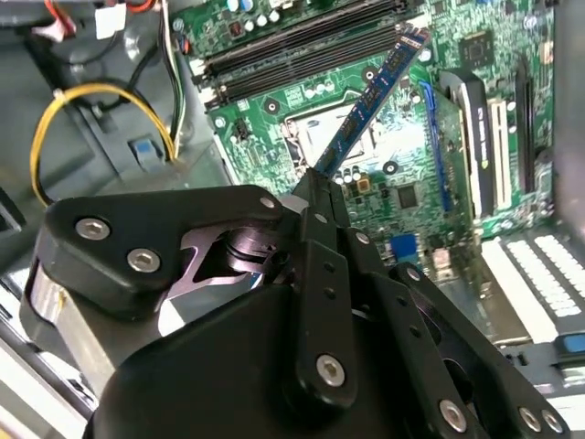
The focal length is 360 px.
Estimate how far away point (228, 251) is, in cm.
11.4
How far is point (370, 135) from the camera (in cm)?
27.8
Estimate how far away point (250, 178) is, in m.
0.310
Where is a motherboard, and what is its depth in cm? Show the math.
Location: (448, 173)
Opposite edges: (217, 140), (551, 140)
Size in the image = 551 - 217 = 334 px
True size ≈ 25.7 cm
Depth = focal length · true size / size in the image = 360 · 25.7 / 334 = 27.7 cm
